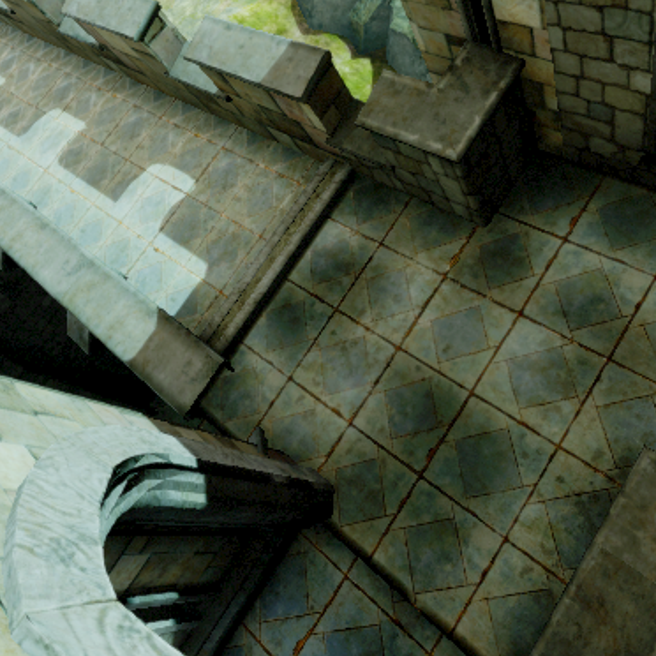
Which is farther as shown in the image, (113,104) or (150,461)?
(113,104)

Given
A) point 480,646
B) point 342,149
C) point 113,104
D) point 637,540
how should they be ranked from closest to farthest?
point 637,540 → point 480,646 → point 342,149 → point 113,104

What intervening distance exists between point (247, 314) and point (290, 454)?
6.18ft

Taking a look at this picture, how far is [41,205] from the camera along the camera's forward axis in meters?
10.9

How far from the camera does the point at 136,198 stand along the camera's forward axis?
978cm

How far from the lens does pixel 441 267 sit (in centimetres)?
657

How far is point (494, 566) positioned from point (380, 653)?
136 cm

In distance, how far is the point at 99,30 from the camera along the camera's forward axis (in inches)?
363

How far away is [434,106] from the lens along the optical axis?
538cm

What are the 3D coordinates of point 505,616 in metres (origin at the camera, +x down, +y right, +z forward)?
(2.55, 1.62, 5.23)

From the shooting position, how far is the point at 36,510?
248 centimetres

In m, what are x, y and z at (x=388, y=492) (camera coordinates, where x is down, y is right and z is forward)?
(1.68, 0.66, 6.04)

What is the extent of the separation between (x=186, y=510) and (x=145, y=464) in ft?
2.35

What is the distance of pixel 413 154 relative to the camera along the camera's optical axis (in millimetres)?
5794

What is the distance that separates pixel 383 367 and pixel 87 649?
480 cm

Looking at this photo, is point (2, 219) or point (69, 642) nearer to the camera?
point (69, 642)

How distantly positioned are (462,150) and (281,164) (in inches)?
158

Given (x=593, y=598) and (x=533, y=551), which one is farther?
(x=533, y=551)

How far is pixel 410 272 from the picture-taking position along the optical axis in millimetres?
6741

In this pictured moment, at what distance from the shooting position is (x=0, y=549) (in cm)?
227

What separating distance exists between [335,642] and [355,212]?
15.9 feet

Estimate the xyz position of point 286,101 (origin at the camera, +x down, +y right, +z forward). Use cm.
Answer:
(-283, -49, 681)

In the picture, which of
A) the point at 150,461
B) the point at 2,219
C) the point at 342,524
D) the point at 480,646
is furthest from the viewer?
the point at 2,219
